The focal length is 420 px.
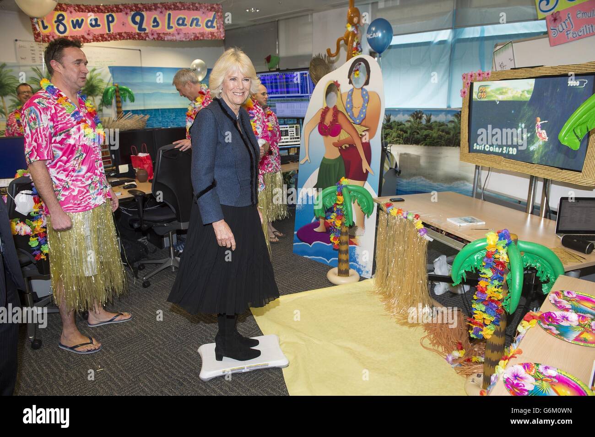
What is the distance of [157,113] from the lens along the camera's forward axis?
8.52m

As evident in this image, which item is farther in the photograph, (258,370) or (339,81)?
(339,81)

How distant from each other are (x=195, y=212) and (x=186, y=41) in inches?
309

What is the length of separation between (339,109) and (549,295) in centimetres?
232

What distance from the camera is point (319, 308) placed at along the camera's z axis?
3.09 metres

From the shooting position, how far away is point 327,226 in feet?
12.7

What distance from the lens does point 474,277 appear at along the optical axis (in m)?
3.28

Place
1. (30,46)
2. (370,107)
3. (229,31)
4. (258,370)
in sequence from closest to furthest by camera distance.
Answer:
(258,370), (370,107), (30,46), (229,31)

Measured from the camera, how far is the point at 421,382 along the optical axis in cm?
227

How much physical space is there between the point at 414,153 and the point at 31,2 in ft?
16.2

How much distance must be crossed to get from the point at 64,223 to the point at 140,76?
678 cm

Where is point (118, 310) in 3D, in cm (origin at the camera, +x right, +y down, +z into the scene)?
(-133, 68, 313)

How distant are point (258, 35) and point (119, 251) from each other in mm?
6392

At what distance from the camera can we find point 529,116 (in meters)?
2.58

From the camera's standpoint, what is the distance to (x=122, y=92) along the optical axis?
7.85 m

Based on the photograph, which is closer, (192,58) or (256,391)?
(256,391)

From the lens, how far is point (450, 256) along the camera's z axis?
150 inches

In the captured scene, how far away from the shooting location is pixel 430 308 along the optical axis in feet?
9.36

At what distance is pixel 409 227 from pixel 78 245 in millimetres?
2048

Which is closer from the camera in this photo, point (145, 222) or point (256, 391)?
point (256, 391)

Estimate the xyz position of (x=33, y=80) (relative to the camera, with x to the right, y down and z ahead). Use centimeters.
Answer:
(-412, -216, 656)

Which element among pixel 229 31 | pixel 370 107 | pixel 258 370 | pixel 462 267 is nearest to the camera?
pixel 462 267

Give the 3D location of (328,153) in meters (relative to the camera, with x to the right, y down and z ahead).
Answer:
(0.27, -0.56, 3.66)
